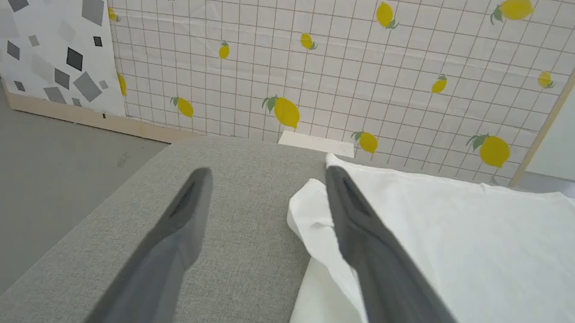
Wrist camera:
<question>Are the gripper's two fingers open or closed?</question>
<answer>Open</answer>
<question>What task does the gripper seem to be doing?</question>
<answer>Handling or folding white cloth</answer>
<question>So how far is the surface at 255,52 from the lemon-patterned tiled panel at 355,44? Report lengths in mm. Tell me briefly.</question>
<answer>roughly 275 mm</answer>
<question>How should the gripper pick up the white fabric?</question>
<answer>Pinch a raised edge or fold</answer>
<question>What's the distance between the garment at 478,264 and the surface at 459,297? Report lengths in mm. Tell me briefly.</question>
<answer>They're about 48 mm apart.</answer>
